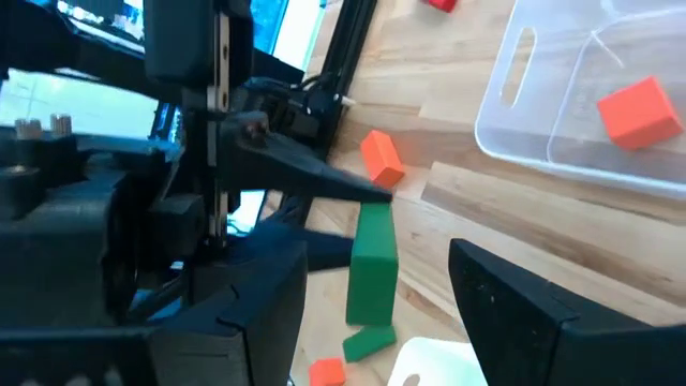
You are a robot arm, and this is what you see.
- So is the orange-red block seen at [332, 370] closer to the fingertips, or the green block seen at [372, 280]?
- The green block.
- How far forward of the tool tip is the orange block seen at [637, 110], along the tool axis?
- About 12 cm.
- How far should the fingers shift up or down, in the wrist frame, to be in line with the orange block seen at [637, 110]?
- Up by 3 cm.
